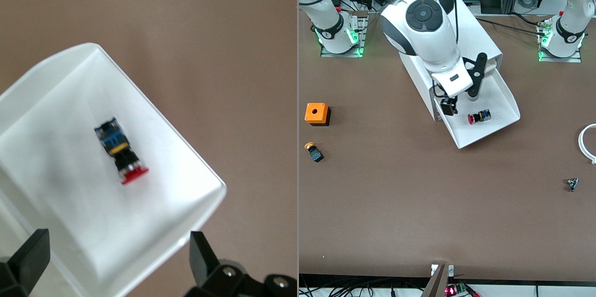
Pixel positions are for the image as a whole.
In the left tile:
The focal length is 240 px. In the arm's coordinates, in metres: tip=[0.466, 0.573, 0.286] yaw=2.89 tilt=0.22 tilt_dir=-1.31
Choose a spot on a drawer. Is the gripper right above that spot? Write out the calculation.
Drawer: pixel (50, 161)
Going straight down, the gripper lands at: (140, 205)
Offset right in the picture ≈ -0.122 m
Offset up in the picture ≈ 0.057 m
Picture right, in the arm's axes = (cos(yaw), sin(yaw)) = (cos(2.89), sin(2.89)) = (-0.969, 0.249)
Picture up, in the arm's axes = (-sin(yaw), cos(yaw)) = (-0.249, -0.969)
Move = offset right × picture right + offset up × picture up = -0.122 × (-0.969, 0.249) + 0.057 × (-0.249, -0.969) = (0.104, -0.086) m
Target = tip + move = (0.466, 0.573) + (0.104, -0.086) = (0.570, 0.487) m
Distance to move = √(0.104² + (-0.086)²) = 0.135 m
Lined up (within 0.02 m)? 0.135 ≥ 0.02, so no
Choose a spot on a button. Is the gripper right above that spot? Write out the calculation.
Button: pixel (122, 154)
Going straight down, the gripper lands at: (140, 205)
Offset right in the picture ≈ -0.017 m
Offset up in the picture ≈ 0.063 m
Picture right, in the arm's axes = (cos(yaw), sin(yaw)) = (cos(2.89), sin(2.89)) = (-0.969, 0.249)
Picture up, in the arm's axes = (-sin(yaw), cos(yaw)) = (-0.249, -0.969)
Move = offset right × picture right + offset up × picture up = -0.017 × (-0.969, 0.249) + 0.063 × (-0.249, -0.969) = (0.001, -0.065) m
Target = tip + move = (0.466, 0.573) + (0.001, -0.065) = (0.467, 0.508) m
Distance to move = √(0.001² + (-0.065)²) = 0.065 m
Lined up (within 0.02 m)? 0.065 ≥ 0.02, so no
